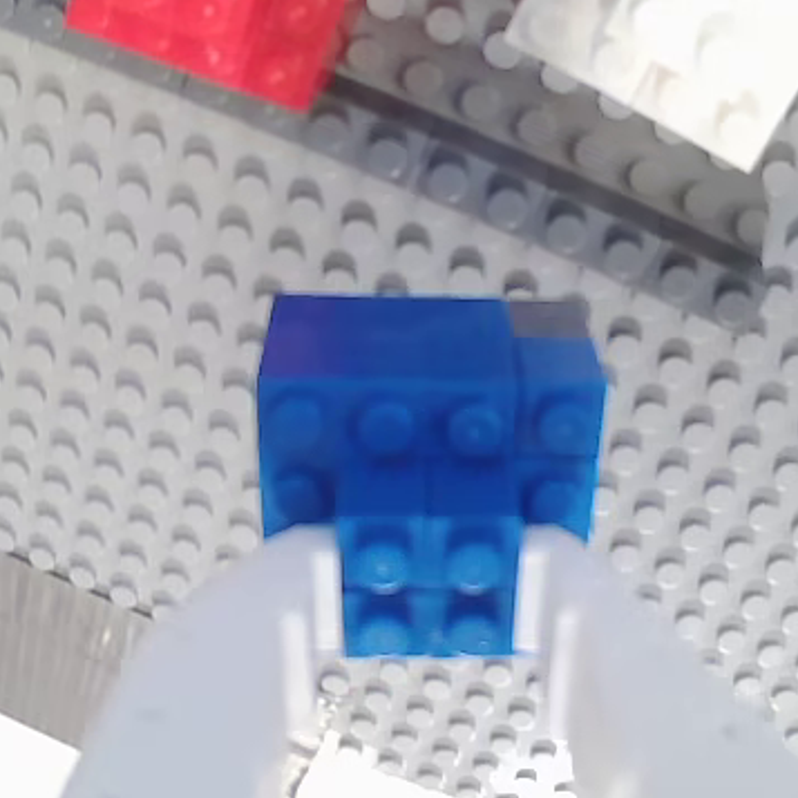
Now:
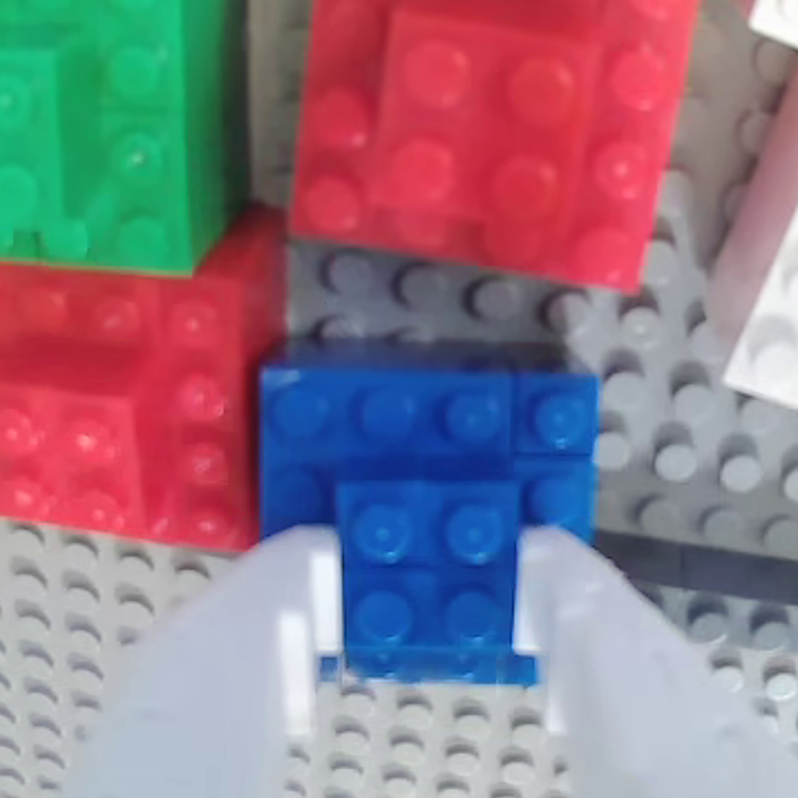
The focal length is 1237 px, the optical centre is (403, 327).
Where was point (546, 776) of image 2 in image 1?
hidden
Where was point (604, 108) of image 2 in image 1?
out of view
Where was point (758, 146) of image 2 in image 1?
out of view
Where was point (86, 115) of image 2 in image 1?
out of view
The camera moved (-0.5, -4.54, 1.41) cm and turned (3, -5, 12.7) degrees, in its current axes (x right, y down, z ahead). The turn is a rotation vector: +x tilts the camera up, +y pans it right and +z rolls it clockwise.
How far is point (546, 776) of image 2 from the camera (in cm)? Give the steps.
Same point in image 1: hidden, so can't triangulate
Depth by eye ~ 16.6 cm
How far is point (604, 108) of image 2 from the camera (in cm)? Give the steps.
Same point in image 1: out of view, so can't triangulate
Depth by eye ~ 10.2 cm
